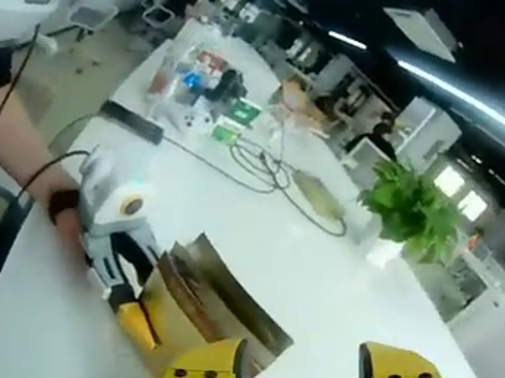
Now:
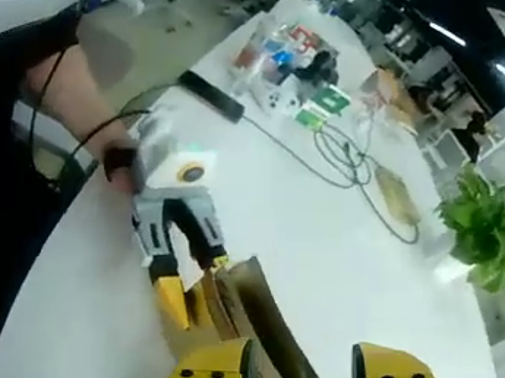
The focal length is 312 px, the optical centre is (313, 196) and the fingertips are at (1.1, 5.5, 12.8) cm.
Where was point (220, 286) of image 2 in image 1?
[179, 265]
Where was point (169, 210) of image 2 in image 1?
[115, 243]
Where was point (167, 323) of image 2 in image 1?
[135, 344]
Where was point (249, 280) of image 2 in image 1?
[206, 259]
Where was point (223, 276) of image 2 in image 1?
[180, 254]
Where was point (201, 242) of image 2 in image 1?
[146, 268]
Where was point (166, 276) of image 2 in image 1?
[126, 302]
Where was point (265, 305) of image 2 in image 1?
[227, 282]
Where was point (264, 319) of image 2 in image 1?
[228, 294]
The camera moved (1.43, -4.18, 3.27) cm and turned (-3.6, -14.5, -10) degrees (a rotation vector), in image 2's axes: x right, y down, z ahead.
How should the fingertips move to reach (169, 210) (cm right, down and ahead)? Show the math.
Match in image 1: (115, 243)
Lens distortion: too large to triangulate
Depth ≈ 29.5 cm
Right of the camera ≈ -14.8 cm
Down from the camera ≈ 1.4 cm
From the fingertips = (right, down, depth) − fingertips = (-14.8, 1.4, 29.5) − (1.1, 5.5, 12.8) = (-15.9, -4.1, 16.7) cm
Between the fingers? no
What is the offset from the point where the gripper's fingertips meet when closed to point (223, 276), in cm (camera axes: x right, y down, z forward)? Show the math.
Match in image 1: (180, 254)
Lens distortion: large, but it has little effect on this depth
With the camera's turn undone = (180, 254) rotated by (3.6, 14.5, 10) degrees = (261, 215)
Parallax in y = 215 − 276 = -61 px
Pixels from centre = 215 − 196 = 19 px
Depth = (focal length × move down − pixels from centre × move ahead) / parallax = (312 × (-4.18) − 19 × 3.27) / (-61) = (-1304.16 − 62.13) / (-61) = -1366.29 / (-61) = 22.4 cm
Right of the camera ≈ -6.8 cm
Down from the camera ≈ 6.0 cm
From the fingertips = (right, down, depth) − fingertips = (-6.8, 6.0, 22.4) − (1.1, 5.5, 12.8) = (-7.9, 0.5, 9.6) cm
Between the fingers? no
